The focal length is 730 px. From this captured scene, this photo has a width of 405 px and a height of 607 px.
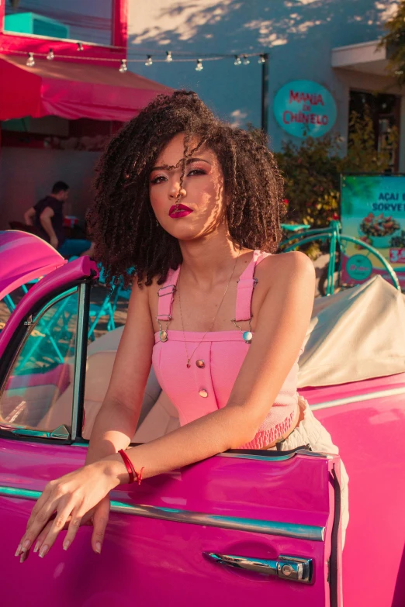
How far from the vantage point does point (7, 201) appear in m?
10.2

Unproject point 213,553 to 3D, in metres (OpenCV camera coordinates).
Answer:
(0.02, 0.51, 1.49)

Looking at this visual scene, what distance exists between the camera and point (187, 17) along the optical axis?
34.5 ft

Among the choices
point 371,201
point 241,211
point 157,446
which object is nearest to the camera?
point 157,446

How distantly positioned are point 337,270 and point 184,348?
23.7 feet

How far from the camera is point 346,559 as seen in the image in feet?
6.29

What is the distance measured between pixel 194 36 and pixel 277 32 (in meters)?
1.45

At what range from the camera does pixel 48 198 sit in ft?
29.6

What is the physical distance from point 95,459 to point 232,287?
576 mm

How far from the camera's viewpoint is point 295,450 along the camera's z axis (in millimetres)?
1518

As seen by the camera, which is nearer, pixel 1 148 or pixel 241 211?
pixel 241 211

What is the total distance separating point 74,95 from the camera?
26.3 ft

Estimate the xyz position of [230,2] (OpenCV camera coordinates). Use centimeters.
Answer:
(42, -446, 1088)

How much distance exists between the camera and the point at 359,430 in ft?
7.38

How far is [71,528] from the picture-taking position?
53.8 inches

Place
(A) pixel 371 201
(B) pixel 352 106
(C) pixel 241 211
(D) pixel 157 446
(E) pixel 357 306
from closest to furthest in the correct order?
(D) pixel 157 446 < (C) pixel 241 211 < (E) pixel 357 306 < (A) pixel 371 201 < (B) pixel 352 106

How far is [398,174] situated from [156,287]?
19.5 feet

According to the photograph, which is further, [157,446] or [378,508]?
[378,508]

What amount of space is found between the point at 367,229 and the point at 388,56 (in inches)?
172

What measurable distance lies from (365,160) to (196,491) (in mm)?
9270

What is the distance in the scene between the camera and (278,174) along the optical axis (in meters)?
2.18

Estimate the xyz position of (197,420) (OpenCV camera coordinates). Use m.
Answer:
(-0.01, 0.25, 1.59)

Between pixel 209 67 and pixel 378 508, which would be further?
pixel 209 67
